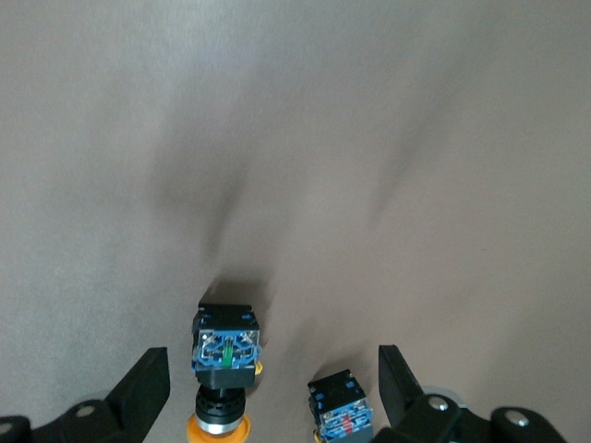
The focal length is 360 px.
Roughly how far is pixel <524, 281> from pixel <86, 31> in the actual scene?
32.7 cm.
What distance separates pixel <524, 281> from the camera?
27.9 cm.
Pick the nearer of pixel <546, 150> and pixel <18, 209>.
Pixel <18, 209>.
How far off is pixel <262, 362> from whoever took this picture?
23.6 cm.
